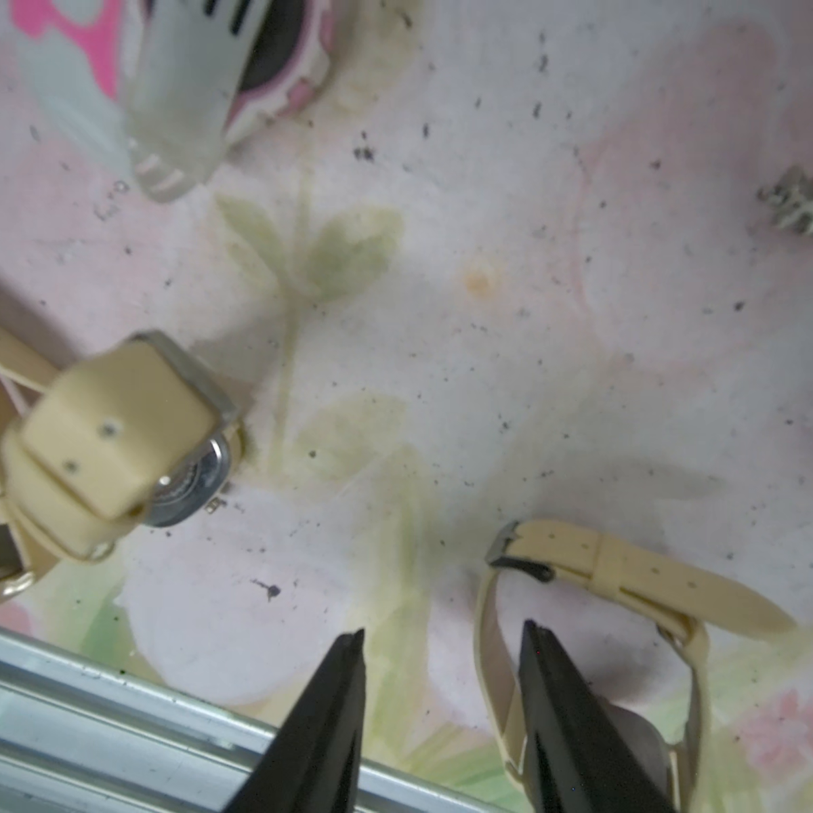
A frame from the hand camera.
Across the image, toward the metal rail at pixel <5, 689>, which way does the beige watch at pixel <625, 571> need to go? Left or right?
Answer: Left.
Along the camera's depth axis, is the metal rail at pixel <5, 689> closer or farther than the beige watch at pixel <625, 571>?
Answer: Farther.
